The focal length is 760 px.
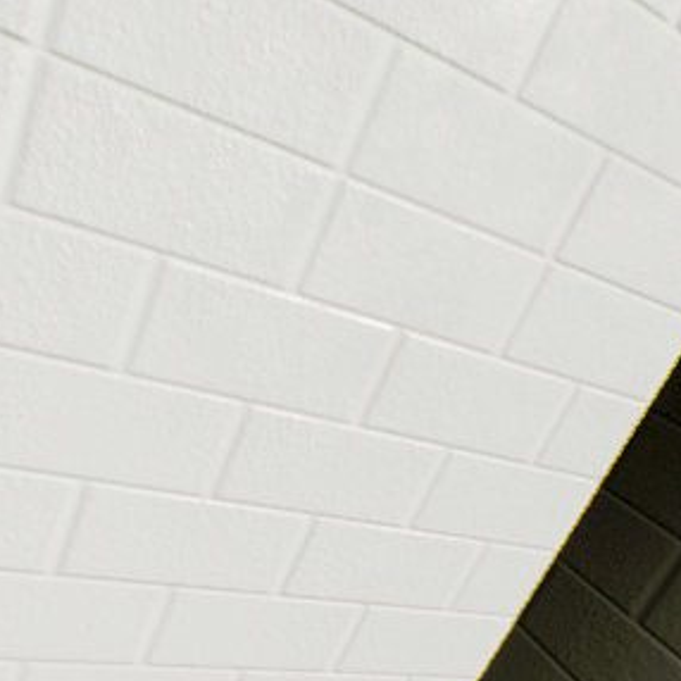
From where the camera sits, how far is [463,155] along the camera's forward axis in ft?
3.71

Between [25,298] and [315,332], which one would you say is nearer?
[25,298]

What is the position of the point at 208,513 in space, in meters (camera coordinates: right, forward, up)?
(-0.21, 1.14, -0.27)

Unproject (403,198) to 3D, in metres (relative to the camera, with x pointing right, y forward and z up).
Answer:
(0.08, 1.11, 0.18)

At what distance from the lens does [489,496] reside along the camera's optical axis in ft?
4.67

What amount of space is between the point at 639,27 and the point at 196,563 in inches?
38.8

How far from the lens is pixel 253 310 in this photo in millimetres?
1054

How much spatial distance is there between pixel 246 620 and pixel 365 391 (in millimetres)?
450

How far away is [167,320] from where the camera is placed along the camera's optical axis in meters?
1.00

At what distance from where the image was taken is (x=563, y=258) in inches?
50.8

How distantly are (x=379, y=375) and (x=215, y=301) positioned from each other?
307 millimetres

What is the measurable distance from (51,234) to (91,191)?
7 cm

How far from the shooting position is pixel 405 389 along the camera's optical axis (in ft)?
4.06

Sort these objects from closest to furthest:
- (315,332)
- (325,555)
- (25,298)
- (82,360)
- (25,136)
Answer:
(25,136), (25,298), (82,360), (315,332), (325,555)

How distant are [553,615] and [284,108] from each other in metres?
1.12

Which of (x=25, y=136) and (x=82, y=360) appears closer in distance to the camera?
(x=25, y=136)

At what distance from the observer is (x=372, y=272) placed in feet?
3.70

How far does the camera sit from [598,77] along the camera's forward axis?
3.91 ft

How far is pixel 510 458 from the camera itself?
1411 mm

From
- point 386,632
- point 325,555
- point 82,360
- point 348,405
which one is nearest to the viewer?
point 82,360

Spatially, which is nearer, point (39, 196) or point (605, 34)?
point (39, 196)

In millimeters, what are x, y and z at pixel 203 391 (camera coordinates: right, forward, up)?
(-197, 1059, -75)

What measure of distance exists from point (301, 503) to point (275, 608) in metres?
0.22
